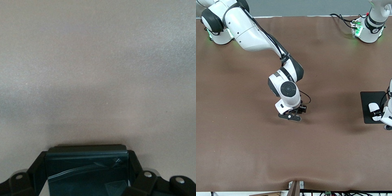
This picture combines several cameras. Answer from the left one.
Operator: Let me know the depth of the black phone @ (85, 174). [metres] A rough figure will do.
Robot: roughly 0.13 m
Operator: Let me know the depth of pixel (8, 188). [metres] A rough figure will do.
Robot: roughly 0.10 m
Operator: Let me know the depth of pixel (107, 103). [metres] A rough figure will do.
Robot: roughly 0.14 m
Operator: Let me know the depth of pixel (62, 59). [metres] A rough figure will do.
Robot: roughly 0.14 m
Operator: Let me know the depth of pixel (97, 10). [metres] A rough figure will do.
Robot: roughly 0.13 m
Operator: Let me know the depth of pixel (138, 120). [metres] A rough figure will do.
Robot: roughly 0.14 m
